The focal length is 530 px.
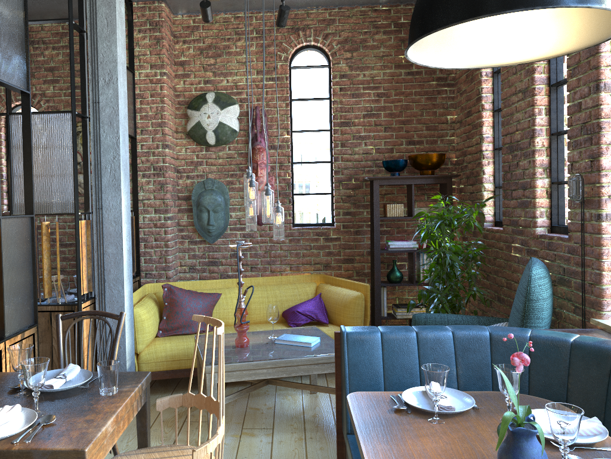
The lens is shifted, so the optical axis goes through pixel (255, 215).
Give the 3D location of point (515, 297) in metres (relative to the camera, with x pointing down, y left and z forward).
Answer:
(0.46, -1.47, 2.96)

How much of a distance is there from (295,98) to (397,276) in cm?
198

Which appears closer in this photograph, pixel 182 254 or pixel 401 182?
pixel 401 182

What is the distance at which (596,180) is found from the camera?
2697 mm

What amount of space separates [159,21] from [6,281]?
304 centimetres

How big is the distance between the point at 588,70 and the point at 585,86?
9 cm

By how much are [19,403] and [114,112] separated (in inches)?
86.4

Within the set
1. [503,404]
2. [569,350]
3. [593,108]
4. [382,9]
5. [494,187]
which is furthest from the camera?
[382,9]

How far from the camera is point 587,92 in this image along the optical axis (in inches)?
109

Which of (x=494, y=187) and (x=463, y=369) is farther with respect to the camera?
(x=494, y=187)

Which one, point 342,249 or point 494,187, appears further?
point 342,249

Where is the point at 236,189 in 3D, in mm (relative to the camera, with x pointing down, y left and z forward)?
(-261, 186, 5131)

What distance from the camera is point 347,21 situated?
5021mm

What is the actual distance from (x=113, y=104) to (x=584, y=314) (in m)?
3.16

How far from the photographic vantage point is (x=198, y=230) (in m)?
5.11

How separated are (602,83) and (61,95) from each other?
452 cm

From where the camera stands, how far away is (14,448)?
161cm

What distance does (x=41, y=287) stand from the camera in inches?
208

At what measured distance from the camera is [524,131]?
11.6 ft

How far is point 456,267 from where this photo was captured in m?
3.71

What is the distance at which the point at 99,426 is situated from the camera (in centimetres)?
176

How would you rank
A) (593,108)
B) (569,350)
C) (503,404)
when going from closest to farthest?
(503,404), (569,350), (593,108)

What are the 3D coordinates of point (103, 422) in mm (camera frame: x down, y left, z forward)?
(702, 515, 1786)
